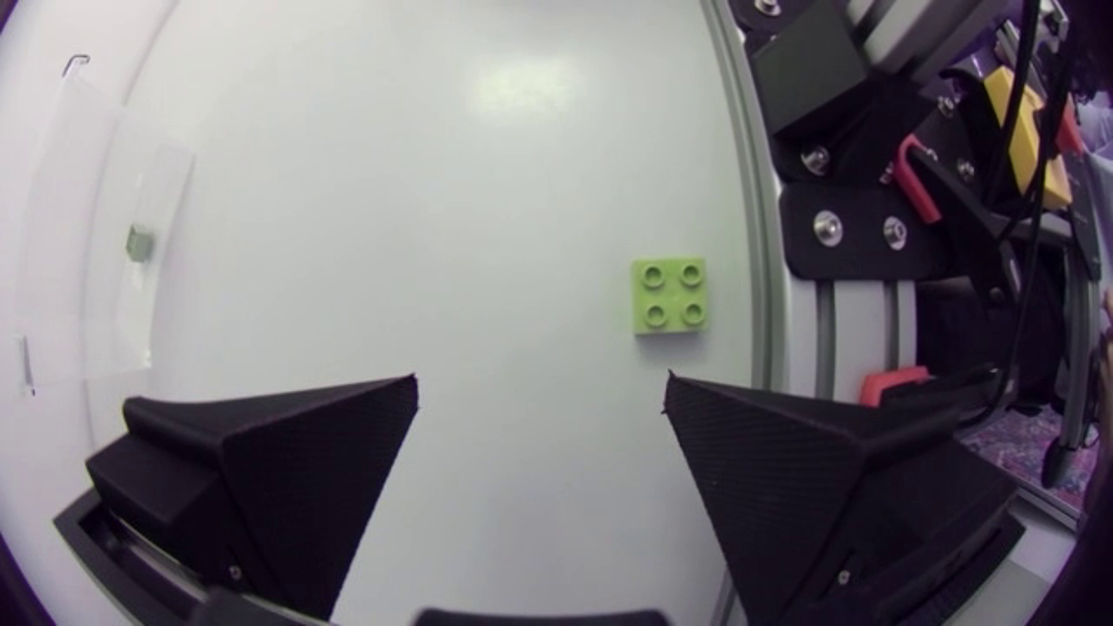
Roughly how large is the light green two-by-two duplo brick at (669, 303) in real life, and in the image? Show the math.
Physical size ≈ 3.2 cm
Edge pixels: (667, 258), (671, 332)
Size in pixels = √((671 − 667)² + (332 − 258)²) = 74 px
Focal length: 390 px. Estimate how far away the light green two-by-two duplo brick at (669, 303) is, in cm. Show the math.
Distance from the camera = focal length × physical size ÷ size in pixels = 390 × 3.2 ÷ 74 = 16.9 cm
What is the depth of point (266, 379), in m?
0.209
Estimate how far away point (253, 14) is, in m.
0.275
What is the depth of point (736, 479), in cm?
6.7
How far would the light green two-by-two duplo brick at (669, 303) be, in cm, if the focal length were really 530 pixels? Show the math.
Distance from the camera = focal length × physical size ÷ size in pixels = 530 × 3.2 ÷ 74 = 22.9 cm
